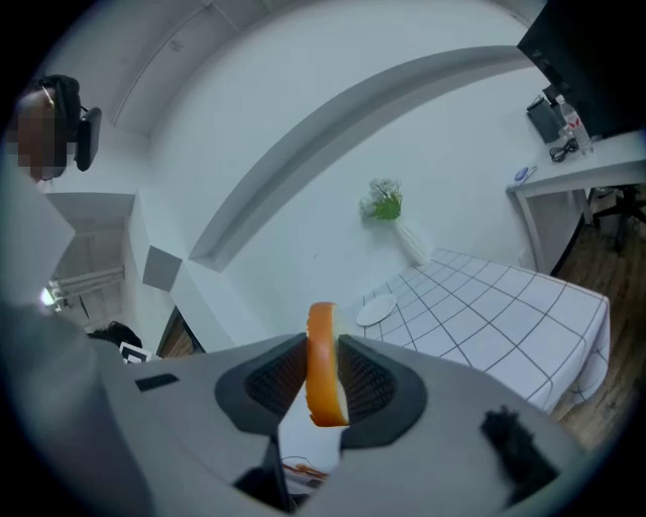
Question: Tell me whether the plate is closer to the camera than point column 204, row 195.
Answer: Yep.

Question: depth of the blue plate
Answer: No blue plate in view, so I can't say.

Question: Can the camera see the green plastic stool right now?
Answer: Nope.

